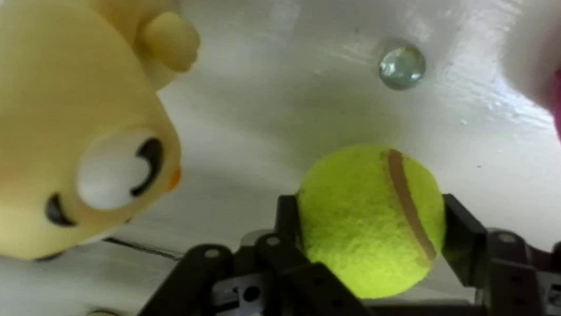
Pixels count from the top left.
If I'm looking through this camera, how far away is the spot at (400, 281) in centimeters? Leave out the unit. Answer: 13.3
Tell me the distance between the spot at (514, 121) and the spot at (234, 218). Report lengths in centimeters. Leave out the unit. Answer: 15.8
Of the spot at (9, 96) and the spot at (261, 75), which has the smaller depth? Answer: spot at (9, 96)
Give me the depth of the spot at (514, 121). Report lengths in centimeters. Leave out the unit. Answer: 17.3
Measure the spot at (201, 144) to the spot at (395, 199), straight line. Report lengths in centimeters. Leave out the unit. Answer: 10.5
